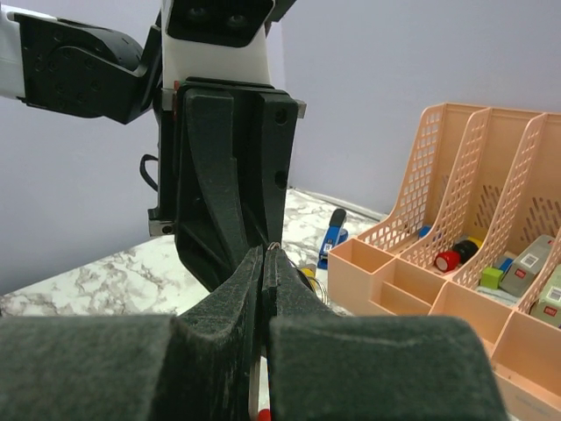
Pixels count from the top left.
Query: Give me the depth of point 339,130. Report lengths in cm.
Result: 86 centimeters
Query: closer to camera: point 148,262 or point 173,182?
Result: Point 173,182
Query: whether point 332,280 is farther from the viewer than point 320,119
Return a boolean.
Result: False
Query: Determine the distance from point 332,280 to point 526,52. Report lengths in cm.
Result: 47 centimeters
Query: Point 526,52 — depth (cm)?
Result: 53 centimeters
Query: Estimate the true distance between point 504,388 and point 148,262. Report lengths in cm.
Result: 61 centimeters
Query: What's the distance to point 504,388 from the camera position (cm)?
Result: 38 centimeters
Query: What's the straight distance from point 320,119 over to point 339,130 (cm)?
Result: 7 centimeters
